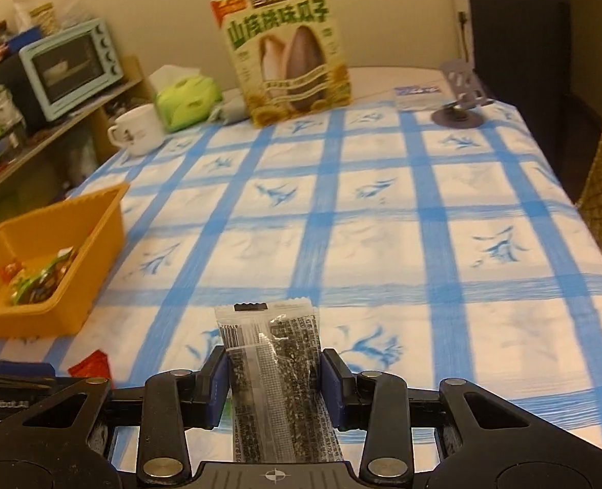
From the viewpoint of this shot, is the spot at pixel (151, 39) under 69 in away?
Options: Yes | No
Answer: Yes
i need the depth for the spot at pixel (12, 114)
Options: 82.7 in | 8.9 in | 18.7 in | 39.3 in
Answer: 39.3 in
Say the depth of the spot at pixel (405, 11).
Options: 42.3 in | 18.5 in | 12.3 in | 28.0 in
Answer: 42.3 in
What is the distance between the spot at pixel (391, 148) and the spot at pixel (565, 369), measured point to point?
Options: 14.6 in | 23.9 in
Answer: 14.6 in
